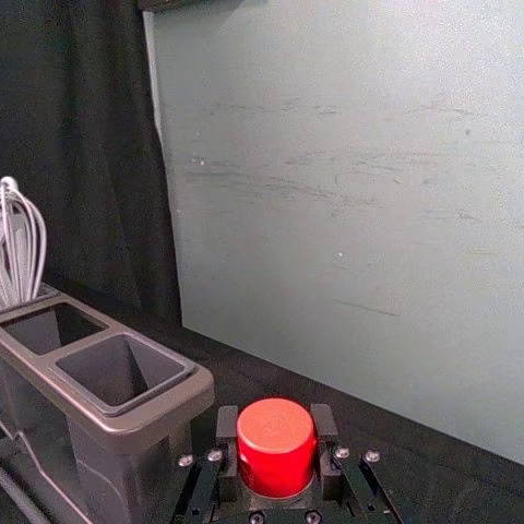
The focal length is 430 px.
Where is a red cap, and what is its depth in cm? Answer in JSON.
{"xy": [275, 431], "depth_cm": 14.4}
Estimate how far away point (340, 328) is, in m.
0.804
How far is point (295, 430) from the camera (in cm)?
14.4
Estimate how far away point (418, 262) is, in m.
0.675
